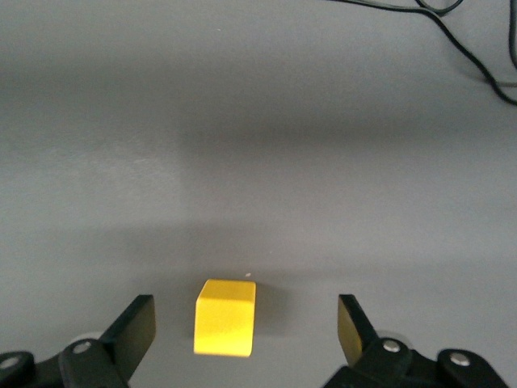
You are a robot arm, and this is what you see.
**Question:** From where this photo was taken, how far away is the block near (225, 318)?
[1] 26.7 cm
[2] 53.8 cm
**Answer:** [1] 26.7 cm

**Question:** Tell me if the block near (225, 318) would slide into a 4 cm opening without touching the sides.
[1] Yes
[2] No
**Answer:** [2] No

